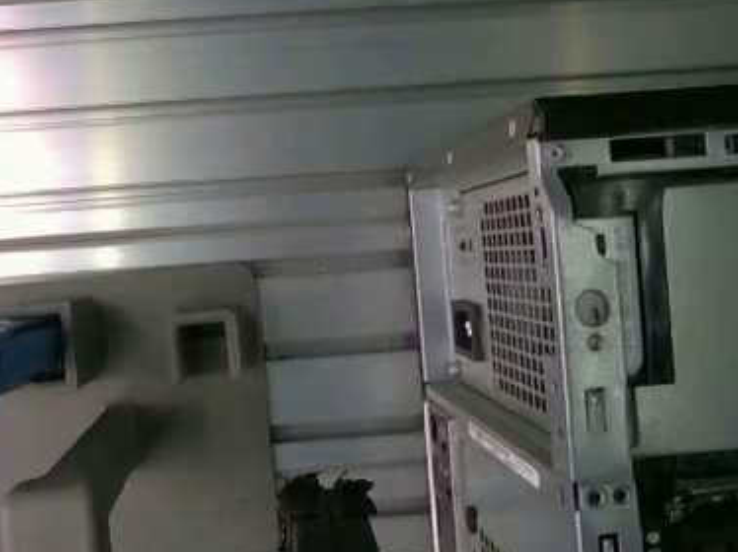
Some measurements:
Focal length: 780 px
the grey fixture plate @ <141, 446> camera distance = 14.1 inches
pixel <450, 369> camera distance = 14.4 inches
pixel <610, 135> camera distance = 8.6 inches
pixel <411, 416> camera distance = 15.1 inches
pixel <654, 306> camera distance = 8.6 inches
